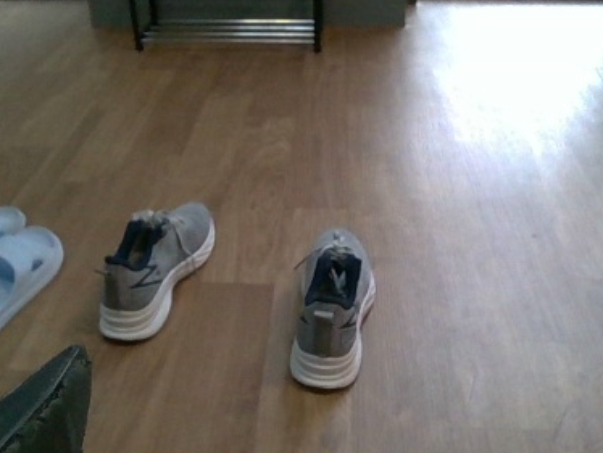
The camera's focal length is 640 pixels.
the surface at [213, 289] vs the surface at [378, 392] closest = the surface at [378, 392]
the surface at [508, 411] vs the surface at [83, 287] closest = the surface at [508, 411]
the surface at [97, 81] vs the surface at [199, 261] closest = the surface at [199, 261]
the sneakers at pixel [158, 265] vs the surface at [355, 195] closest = the sneakers at pixel [158, 265]
